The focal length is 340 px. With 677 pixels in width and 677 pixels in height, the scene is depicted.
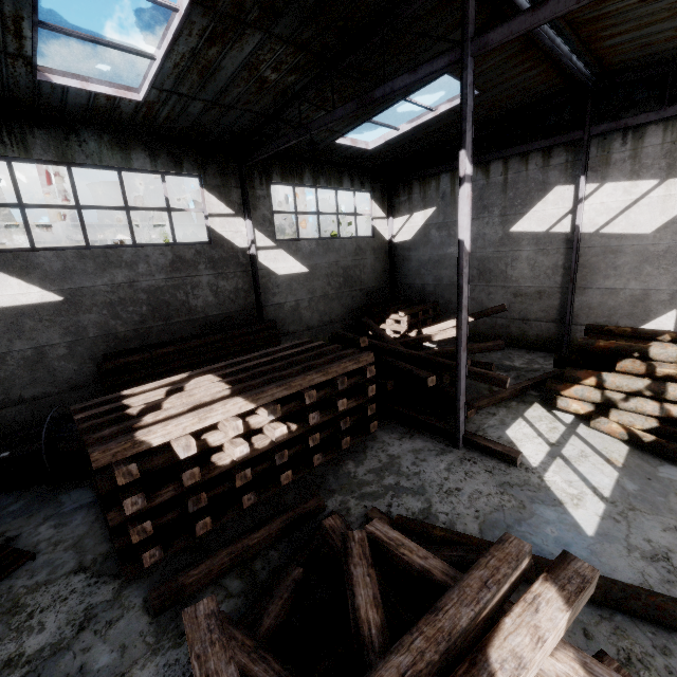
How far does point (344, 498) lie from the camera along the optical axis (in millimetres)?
6078

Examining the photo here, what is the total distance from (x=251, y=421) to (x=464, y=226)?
518cm

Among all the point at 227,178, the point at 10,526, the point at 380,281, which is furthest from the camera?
the point at 380,281

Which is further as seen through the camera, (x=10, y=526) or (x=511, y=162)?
(x=511, y=162)

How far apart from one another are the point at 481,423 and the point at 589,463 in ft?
7.25

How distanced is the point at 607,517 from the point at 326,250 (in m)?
12.1

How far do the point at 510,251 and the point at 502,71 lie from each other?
5.98 m

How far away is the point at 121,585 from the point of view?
4730mm

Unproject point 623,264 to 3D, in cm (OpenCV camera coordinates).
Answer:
(904, -233, 1073)

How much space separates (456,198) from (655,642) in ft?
46.0

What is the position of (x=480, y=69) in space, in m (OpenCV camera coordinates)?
(3.67, -6.95, 8.74)

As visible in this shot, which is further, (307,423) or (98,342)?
(98,342)

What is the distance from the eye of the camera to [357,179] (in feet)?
49.1

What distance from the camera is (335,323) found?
15.3 m

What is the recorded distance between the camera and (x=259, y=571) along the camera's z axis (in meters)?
4.79

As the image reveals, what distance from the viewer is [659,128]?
9531 mm

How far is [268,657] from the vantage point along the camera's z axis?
2.69 metres

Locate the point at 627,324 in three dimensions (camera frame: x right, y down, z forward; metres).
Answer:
(9.39, -0.46, 10.98)

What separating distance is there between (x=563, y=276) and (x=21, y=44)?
15.1 meters

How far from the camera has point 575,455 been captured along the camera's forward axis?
22.4 feet

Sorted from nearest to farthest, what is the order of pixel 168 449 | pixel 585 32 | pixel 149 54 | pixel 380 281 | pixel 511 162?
pixel 168 449, pixel 149 54, pixel 585 32, pixel 511 162, pixel 380 281

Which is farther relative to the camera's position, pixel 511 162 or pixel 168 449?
pixel 511 162

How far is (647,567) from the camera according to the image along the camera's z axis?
14.6 feet
